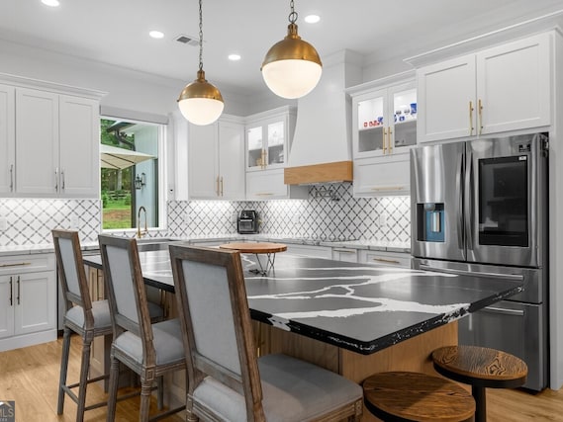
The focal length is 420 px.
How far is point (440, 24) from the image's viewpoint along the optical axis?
3.87 metres

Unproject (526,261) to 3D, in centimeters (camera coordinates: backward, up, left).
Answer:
(-285, -33, -161)

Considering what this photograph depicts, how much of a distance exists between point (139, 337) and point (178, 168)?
11.7ft

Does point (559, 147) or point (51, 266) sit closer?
point (559, 147)

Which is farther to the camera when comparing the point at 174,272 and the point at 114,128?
the point at 114,128

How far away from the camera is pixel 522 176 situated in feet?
9.41

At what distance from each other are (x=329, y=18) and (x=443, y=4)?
919 mm

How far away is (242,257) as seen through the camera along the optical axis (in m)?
2.94

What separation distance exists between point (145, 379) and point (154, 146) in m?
4.02

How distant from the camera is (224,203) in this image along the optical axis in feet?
19.3

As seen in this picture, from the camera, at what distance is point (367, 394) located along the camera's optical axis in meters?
1.41

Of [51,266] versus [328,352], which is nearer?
[328,352]

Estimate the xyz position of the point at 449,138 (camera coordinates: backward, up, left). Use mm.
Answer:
(-3305, 555, -1289)

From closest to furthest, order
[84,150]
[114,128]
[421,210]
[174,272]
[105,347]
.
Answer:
[174,272], [105,347], [421,210], [84,150], [114,128]

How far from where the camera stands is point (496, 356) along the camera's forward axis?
1.71 meters

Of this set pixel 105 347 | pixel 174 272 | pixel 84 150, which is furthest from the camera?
pixel 84 150

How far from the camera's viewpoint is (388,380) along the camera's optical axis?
1.50 meters

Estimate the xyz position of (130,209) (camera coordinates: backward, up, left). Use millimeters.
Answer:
(-5147, 24, 1855)

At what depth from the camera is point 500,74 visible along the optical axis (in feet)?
9.99

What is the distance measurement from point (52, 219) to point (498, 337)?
4.17 meters

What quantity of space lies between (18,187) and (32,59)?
53.3 inches

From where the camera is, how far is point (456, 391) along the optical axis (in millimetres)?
1420

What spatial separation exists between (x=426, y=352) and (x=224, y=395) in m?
0.95
